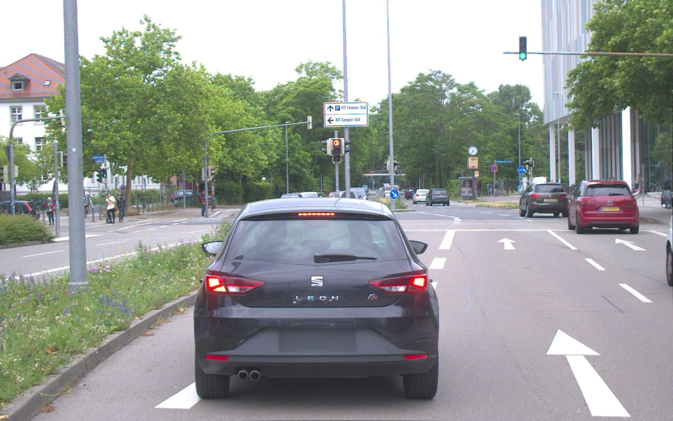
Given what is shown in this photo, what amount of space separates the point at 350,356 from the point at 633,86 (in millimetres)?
41122

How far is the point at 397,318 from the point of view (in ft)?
25.0

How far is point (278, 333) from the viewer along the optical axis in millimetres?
7476

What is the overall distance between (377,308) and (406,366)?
0.41 meters

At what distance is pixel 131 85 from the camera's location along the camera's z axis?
75891 millimetres

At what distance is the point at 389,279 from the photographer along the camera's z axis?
757 cm

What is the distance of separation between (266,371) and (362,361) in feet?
2.00

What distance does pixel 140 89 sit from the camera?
2923 inches

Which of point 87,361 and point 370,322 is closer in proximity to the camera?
point 370,322

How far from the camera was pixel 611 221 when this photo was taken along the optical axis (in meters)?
34.4

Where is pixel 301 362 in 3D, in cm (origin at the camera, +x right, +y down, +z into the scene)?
(-20, 95, 738)

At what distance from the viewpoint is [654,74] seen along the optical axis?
4979 centimetres

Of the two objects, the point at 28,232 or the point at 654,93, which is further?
the point at 654,93

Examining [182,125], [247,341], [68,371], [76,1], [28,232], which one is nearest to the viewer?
[247,341]

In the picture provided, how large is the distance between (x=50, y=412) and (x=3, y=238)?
29183mm

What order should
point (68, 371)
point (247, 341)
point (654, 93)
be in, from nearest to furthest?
1. point (247, 341)
2. point (68, 371)
3. point (654, 93)

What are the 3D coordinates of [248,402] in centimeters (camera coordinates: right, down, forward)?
(-57, 131, 805)

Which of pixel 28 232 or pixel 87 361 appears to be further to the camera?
pixel 28 232

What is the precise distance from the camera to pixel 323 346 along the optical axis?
7.61m

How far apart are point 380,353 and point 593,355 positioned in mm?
4344

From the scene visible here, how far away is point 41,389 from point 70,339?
1671 mm

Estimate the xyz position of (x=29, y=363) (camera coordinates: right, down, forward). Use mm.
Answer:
(-2218, 1135, 8737)

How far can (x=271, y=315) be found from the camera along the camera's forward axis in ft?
25.0
